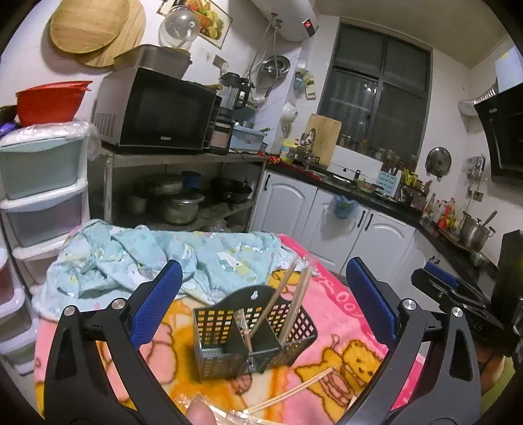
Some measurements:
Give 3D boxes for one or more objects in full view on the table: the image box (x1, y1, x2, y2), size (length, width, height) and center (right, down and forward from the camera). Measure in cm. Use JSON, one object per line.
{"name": "dark gray plastic basket", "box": [193, 285, 318, 380], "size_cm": [18.4, 8.4, 14.6], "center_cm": [-1.3, 19.6, 26.6]}

